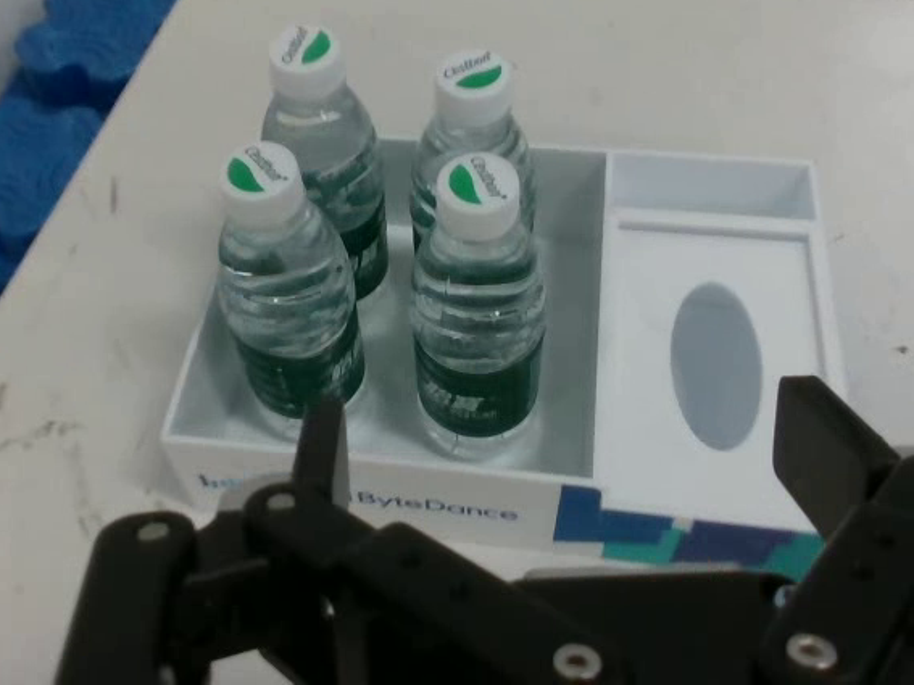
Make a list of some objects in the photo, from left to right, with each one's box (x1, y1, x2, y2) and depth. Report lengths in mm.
- white storage box: [163, 140, 843, 574], 468 mm
- clear plastic water bottle: [218, 142, 364, 437], 401 mm
- clear plastic water bottle: [261, 24, 388, 300], 423 mm
- clear plastic water bottle: [409, 50, 535, 247], 398 mm
- clear plastic water bottle: [411, 153, 545, 458], 391 mm

